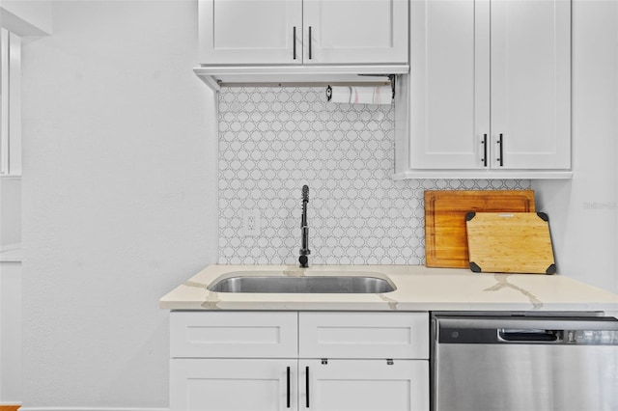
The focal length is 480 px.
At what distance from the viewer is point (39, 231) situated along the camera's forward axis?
246 cm

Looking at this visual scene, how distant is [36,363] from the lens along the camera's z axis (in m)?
2.47

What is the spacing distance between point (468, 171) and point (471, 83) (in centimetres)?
37

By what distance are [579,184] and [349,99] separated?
3.51ft

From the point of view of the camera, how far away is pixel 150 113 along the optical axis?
2.44m

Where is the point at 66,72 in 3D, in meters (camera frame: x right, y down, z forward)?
(-1.24, -0.68, 2.44)

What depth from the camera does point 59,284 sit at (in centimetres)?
246

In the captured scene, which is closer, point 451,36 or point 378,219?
point 451,36

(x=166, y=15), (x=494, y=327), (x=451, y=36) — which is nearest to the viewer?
(x=494, y=327)

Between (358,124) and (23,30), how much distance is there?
5.67 feet

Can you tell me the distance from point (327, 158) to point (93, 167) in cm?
121

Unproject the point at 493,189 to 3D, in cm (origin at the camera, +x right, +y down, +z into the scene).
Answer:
(93, -8, 240)

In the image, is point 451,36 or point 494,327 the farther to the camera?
point 451,36

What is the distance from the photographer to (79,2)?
243 centimetres

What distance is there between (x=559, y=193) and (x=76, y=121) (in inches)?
93.2

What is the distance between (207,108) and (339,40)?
0.78m

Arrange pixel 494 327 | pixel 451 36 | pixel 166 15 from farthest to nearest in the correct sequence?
pixel 166 15, pixel 451 36, pixel 494 327

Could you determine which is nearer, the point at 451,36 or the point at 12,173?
the point at 451,36

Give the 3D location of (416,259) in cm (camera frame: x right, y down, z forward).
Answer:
(55, 28, 246)

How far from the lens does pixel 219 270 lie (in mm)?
2316

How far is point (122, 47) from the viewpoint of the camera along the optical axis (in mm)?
2438

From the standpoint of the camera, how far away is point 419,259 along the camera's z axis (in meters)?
2.45

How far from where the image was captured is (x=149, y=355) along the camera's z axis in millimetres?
2451
